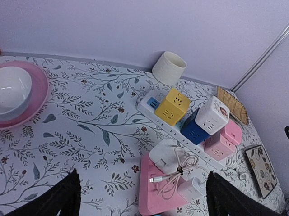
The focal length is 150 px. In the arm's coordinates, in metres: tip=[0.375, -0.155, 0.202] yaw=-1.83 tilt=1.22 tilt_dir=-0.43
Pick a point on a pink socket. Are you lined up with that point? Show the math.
Pink socket: pixel (151, 198)
Going straight down, the gripper lands at: (97, 203)
Offset right in the image ≈ 0.080 m
Offset up in the image ≈ 0.013 m
Image right, in the arm's axes = (cos(yaw), sin(yaw)) = (cos(-1.83), sin(-1.83)) = (-0.256, -0.967)
Image up, in the arm's axes = (-sin(yaw), cos(yaw)) = (0.967, -0.256)
Move = offset right * image right + offset up * image up = 0.080 * (-0.256, -0.967) + 0.013 * (0.967, -0.256) = (-0.008, -0.081) m
New position = tip + move = (0.375, -0.155) + (-0.008, -0.081) = (0.367, -0.236) m
Length of the move = sqrt((-0.008)^2 + (-0.081)^2) = 0.081 m
Lined up (within 0.02 m)? 0.081 >= 0.02, so no
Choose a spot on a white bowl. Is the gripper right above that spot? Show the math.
White bowl: pixel (11, 90)
Going straight down, the gripper lands at: (97, 203)
Offset right in the image ≈ -0.229 m
Offset up in the image ≈ 0.158 m
Image right, in the arm's axes = (cos(yaw), sin(yaw)) = (cos(-1.83), sin(-1.83)) = (-0.256, -0.967)
Image up, in the arm's axes = (-sin(yaw), cos(yaw)) = (0.967, -0.256)
Move = offset right * image right + offset up * image up = -0.229 * (-0.256, -0.967) + 0.158 * (0.967, -0.256) = (0.211, 0.181) m
New position = tip + move = (0.375, -0.155) + (0.211, 0.181) = (0.586, 0.026) m
Length of the move = sqrt(0.211^2 + 0.181^2) = 0.278 m
Lined up (within 0.02 m)? 0.278 >= 0.02, so no
